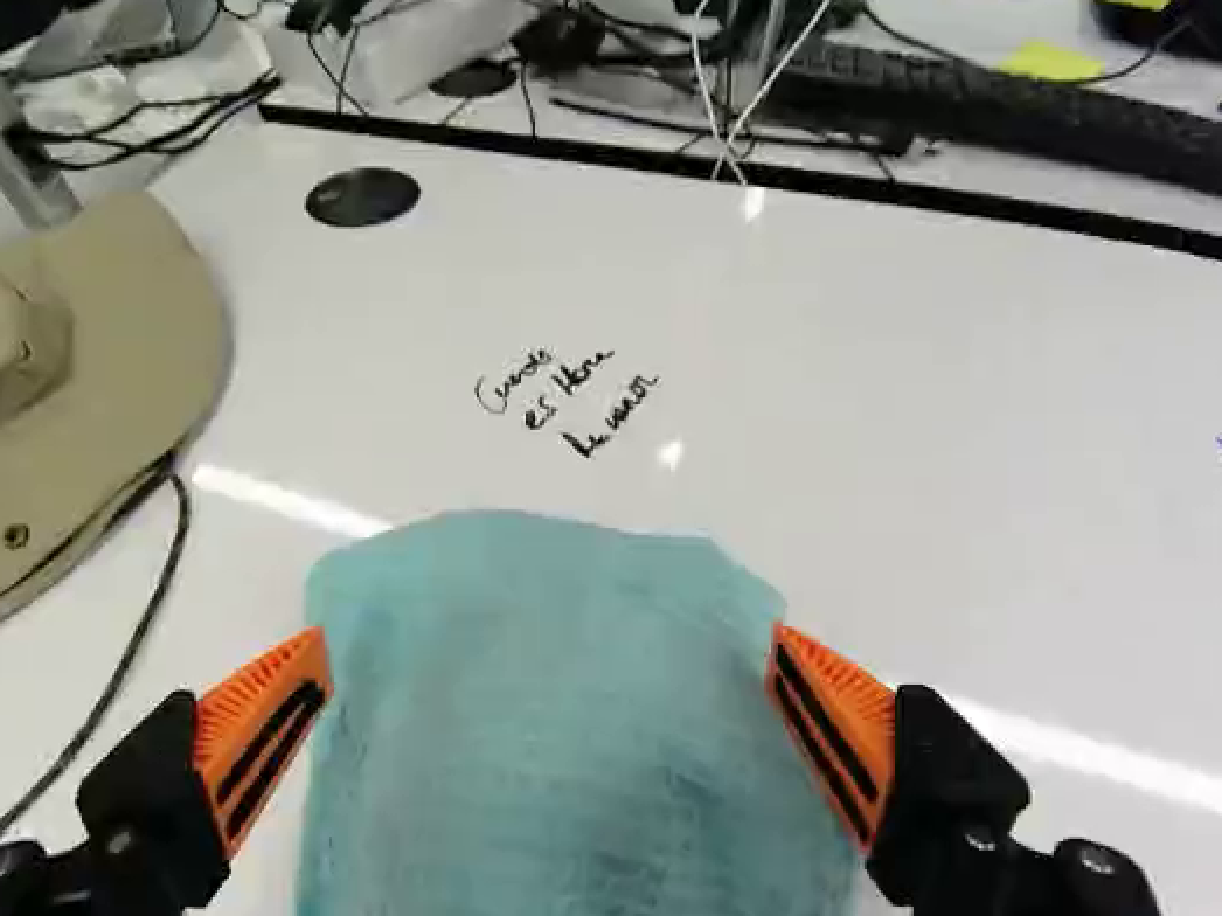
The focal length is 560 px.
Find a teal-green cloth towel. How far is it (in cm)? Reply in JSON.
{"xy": [575, 847], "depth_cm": 13.8}
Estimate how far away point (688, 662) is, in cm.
16.5
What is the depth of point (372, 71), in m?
0.478
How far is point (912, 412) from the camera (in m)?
0.294
